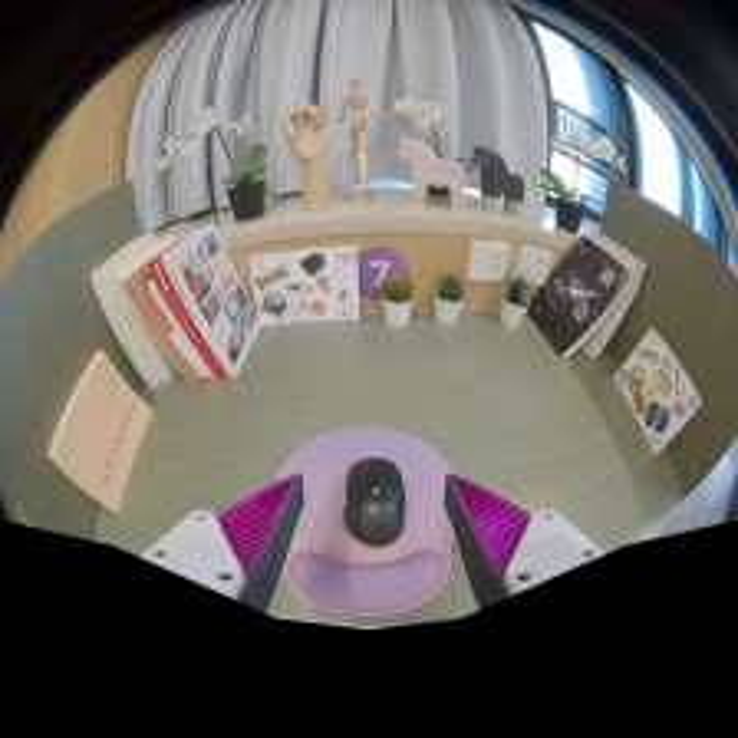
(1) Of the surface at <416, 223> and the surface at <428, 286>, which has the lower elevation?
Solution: The surface at <428, 286>.
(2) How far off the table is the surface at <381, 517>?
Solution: 4.4 centimeters.
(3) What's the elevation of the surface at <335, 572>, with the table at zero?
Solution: 1.6 centimeters.
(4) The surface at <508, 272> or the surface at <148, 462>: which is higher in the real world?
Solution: The surface at <508, 272>.
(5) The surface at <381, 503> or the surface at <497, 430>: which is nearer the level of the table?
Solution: The surface at <497, 430>.
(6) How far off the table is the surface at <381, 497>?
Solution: 4.9 centimeters.
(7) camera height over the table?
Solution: 33.1 centimeters.
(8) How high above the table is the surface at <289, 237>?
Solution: 17.7 centimeters.
